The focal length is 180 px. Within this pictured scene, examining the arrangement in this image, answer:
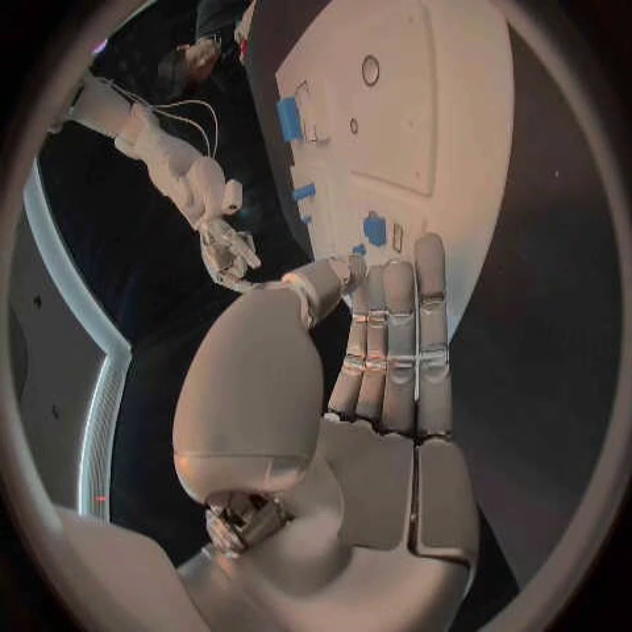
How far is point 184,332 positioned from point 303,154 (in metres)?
1.065

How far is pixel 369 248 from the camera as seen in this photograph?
0.214 m

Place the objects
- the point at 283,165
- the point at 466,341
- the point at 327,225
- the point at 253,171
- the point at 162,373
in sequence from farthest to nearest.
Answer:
the point at 162,373
the point at 253,171
the point at 283,165
the point at 327,225
the point at 466,341

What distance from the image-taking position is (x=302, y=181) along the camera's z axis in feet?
1.019

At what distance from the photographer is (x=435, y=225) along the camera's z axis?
11.4 centimetres

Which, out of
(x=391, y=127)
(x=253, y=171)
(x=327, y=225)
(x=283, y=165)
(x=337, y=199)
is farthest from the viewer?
(x=253, y=171)

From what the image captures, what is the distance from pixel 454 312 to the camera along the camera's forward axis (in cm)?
12.9

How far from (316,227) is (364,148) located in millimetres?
209

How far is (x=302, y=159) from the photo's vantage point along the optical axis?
11.23 inches

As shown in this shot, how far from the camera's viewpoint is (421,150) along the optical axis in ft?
0.300

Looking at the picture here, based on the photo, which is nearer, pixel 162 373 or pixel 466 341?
pixel 466 341

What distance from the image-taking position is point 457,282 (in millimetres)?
116

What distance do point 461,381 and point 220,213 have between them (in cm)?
42.3

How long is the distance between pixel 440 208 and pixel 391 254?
0.072 meters

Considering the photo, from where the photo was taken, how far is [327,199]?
258 mm

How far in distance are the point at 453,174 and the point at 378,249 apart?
114 millimetres

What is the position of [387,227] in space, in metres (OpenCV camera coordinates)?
(0.070, -0.074, 0.163)

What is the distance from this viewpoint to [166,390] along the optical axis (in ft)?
2.512

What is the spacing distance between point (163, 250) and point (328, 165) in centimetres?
105.6

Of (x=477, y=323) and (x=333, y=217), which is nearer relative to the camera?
(x=477, y=323)

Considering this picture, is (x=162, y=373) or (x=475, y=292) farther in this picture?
(x=162, y=373)

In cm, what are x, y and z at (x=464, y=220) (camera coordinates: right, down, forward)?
(10.0, -5.4, 9.1)

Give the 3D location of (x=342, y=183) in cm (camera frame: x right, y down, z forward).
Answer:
(3.1, -14.0, 20.5)
